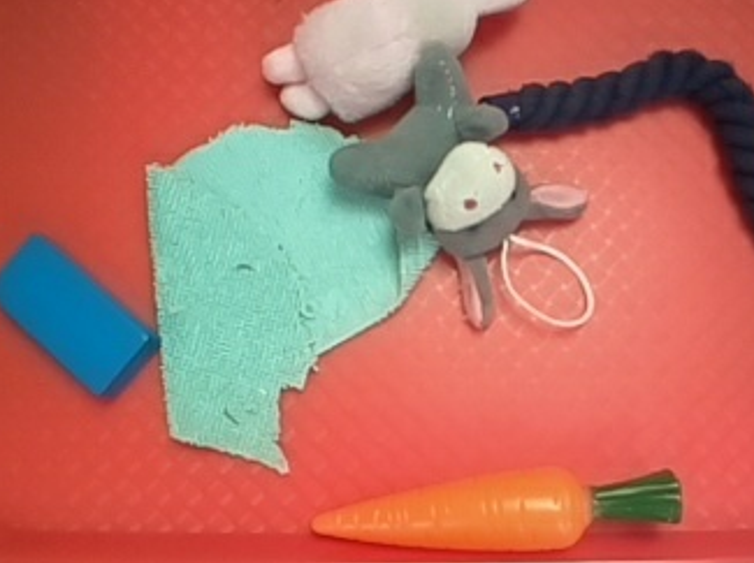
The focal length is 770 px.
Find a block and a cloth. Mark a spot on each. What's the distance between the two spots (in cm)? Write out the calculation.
Block: pixel (73, 313), depth: about 26.6 cm
Cloth: pixel (254, 283), depth: about 27.6 cm
Gap across the image: about 6.3 cm
Depth gap = 27.6 - 26.6 = 1.0 cm
Total distance = sqrt(gap across the image^2 + depth gap^2) = sqrt(6.3^2 + 1.0^2) = 6.4 cm
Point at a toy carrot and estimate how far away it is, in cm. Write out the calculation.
Position in the image: (483, 508)
Edges: (335, 512), (683, 512)
Apparent size = 683 - 335 = 348 px
True size: about 12.0 cm
Depth = focal length * true size / apparent size = 770 * 12.0 / 348 = 26.6 cm
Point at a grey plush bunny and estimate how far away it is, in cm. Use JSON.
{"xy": [448, 177], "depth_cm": 25.3}
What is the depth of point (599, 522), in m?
0.275
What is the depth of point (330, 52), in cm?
25.6
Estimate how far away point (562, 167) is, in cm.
28.6
